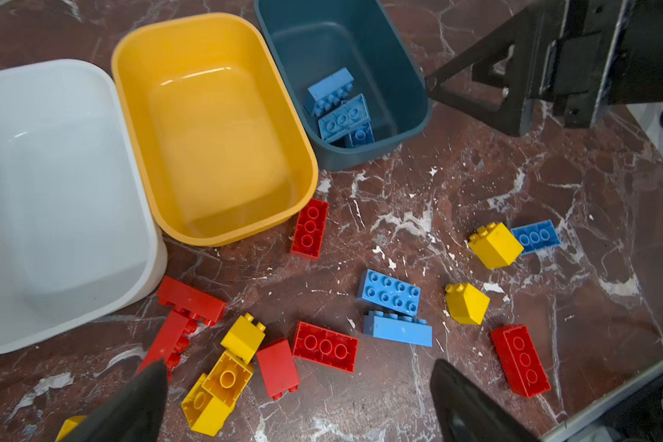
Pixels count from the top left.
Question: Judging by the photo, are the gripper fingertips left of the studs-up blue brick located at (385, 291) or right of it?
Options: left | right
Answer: left

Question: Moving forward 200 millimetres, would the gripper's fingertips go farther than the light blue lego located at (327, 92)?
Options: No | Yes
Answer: No

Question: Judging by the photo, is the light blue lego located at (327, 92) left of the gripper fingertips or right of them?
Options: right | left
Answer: right

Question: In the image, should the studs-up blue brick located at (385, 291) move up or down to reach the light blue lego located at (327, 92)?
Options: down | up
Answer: up

